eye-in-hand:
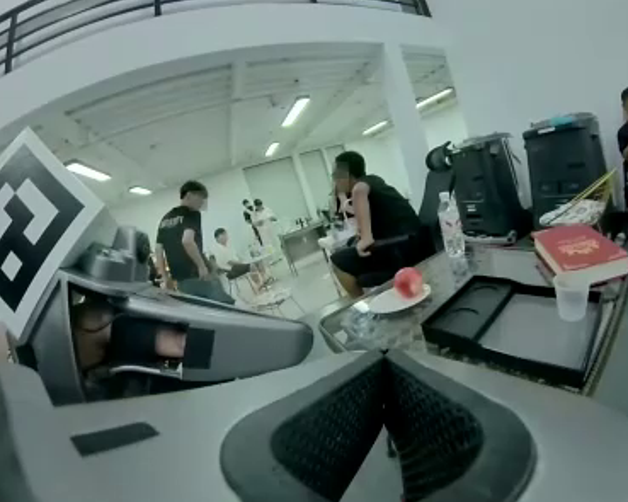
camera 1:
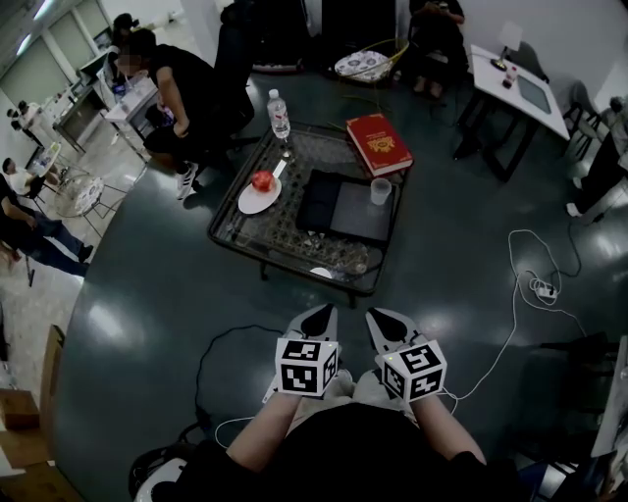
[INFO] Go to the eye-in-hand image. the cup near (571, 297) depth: 0.3 m
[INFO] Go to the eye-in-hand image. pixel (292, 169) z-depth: 6.0 m
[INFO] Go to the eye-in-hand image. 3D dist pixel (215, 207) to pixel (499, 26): 5.8 m
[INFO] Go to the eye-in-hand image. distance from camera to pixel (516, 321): 0.4 m
